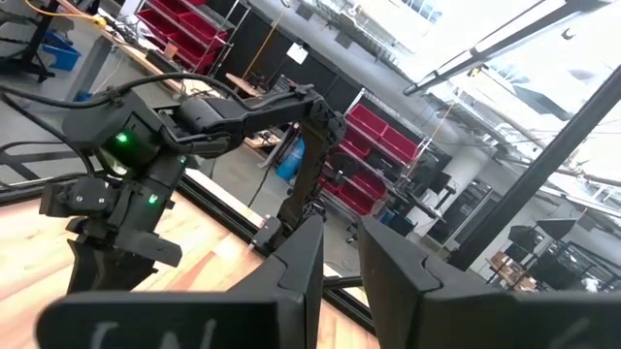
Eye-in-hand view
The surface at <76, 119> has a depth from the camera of 0.30 meters.
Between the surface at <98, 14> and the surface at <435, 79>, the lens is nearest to the surface at <98, 14>.
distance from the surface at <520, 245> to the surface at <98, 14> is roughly 5.47 meters
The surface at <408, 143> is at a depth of 4.53 meters.
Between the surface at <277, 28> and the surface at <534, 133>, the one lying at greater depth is the surface at <277, 28>.
